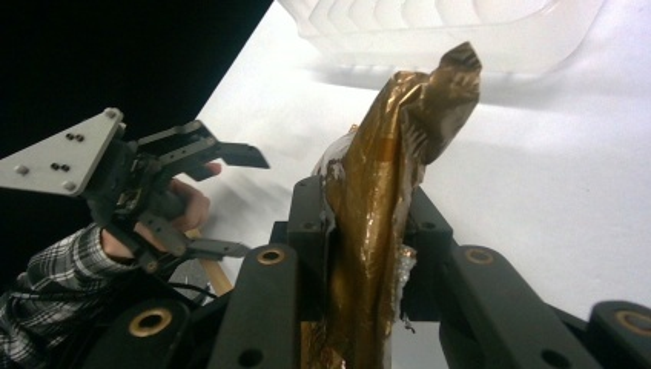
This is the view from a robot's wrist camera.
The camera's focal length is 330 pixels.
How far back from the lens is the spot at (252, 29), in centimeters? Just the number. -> 58.0
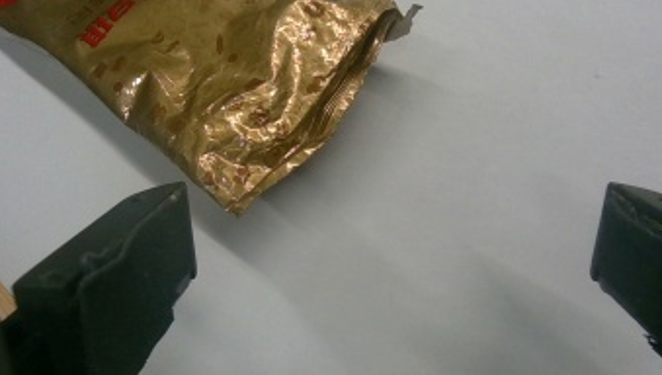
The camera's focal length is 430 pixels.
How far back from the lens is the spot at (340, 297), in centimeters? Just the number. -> 12.6
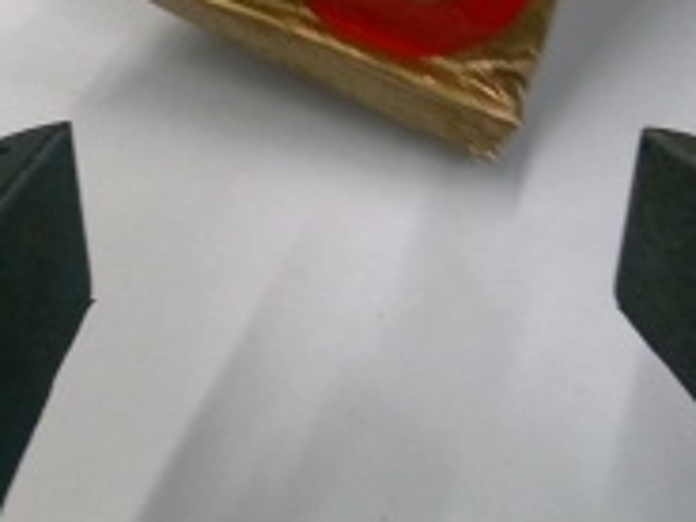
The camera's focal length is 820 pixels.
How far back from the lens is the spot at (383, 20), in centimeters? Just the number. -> 14.6
